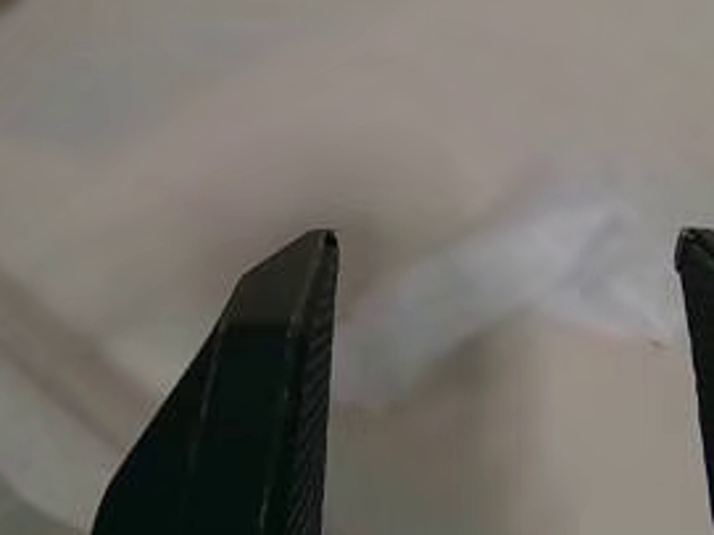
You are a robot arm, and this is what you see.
Roughly how much farther back than pixel (710, 312) is the tissue at pixel (478, 285) in m?
Answer: 0.197 meters.
Roughly how much farther back than pixel (138, 531) is pixel (586, 312) in m?
Answer: 0.225 meters.
What depth would a depth sensor at the camera report for pixel (694, 154) in m?
Answer: 0.312 meters.
How far is pixel (409, 401) from me, looking through this camera in m?
Answer: 0.296 meters.
What is the depth value of pixel (525, 225) in m?
Answer: 0.307 meters.
I'd like the distance from the camera to pixel (125, 196). In m, please.
Answer: 0.326 meters.
